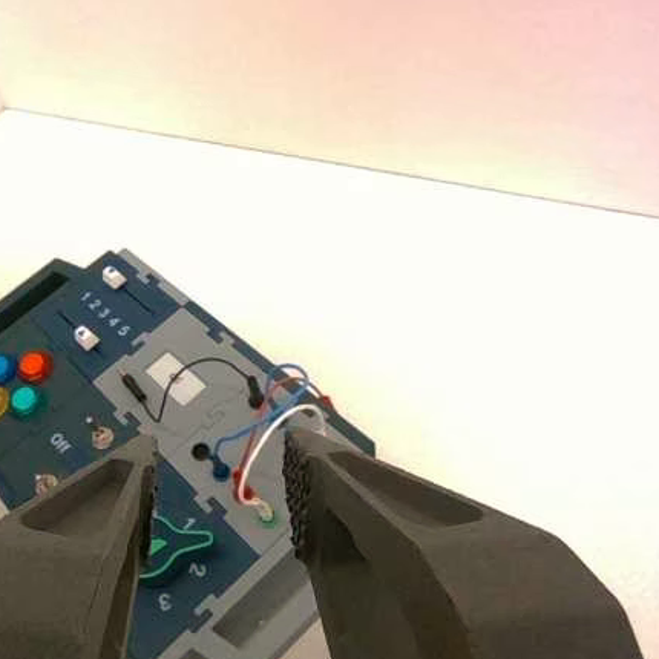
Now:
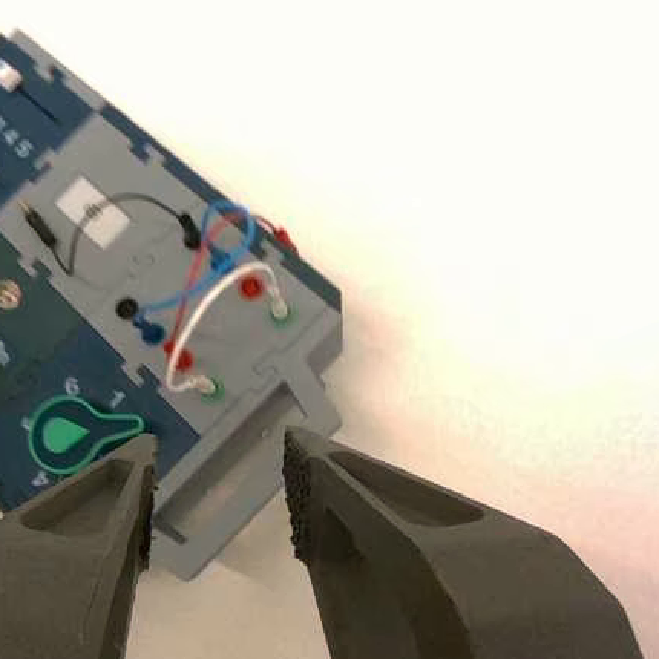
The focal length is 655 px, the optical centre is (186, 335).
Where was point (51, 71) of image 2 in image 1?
[148, 277]
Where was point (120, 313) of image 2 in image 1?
[195, 455]
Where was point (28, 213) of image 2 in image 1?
[124, 376]
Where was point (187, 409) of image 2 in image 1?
[248, 533]
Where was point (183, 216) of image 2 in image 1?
[250, 378]
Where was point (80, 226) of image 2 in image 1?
[165, 388]
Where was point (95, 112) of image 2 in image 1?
[181, 306]
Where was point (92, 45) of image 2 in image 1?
[175, 264]
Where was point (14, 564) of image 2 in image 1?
on the gripper
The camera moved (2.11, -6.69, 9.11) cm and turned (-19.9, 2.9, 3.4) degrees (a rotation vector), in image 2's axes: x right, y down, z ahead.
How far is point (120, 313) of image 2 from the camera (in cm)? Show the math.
Match in image 1: (195, 455)
Lens distortion: small
Corrected for the turn = (195, 455) rotated by (19.9, -2.9, -3.4) degrees = (162, 226)
Shift in y = 226 - 313 = -87 px
Pixels from centre = 226 - 335 = -109 px
Depth = (focal length × move down - pixels from centre × move ahead) / shift = (655 × (-6.69) - (-109) × 9.11) / (-87) = (-4381.95 - (-992.99)) / (-87) = -3388.96 / (-87) = 39.0 cm
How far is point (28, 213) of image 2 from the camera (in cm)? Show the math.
Match in image 1: (124, 376)
Lens distortion: small
Corrected for the turn = (124, 376) rotated by (19.9, -2.9, -3.4) degrees = (83, 148)
Shift in y = 148 - 213 = -65 px
Pixels from centre = 148 - 335 = -187 px
Depth = (focal length × move down - pixels from centre × move ahead) / shift = (655 × (-6.69) - (-187) × 9.11) / (-65) = (-4381.95 - (-1703.57)) / (-65) = -2678.38 / (-65) = 41.2 cm
